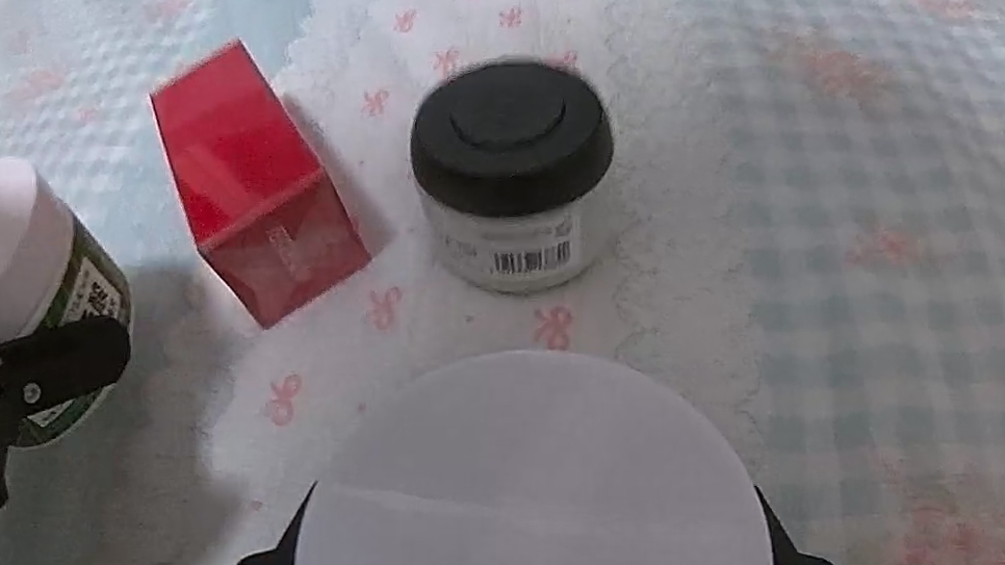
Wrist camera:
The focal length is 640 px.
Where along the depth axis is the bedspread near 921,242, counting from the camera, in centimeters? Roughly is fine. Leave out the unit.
17

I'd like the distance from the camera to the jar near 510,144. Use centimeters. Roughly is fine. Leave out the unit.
15

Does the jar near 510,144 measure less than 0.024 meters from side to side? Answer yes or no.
No.

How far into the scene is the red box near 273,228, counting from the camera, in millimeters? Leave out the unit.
158

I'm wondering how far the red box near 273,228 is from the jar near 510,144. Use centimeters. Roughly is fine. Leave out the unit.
7

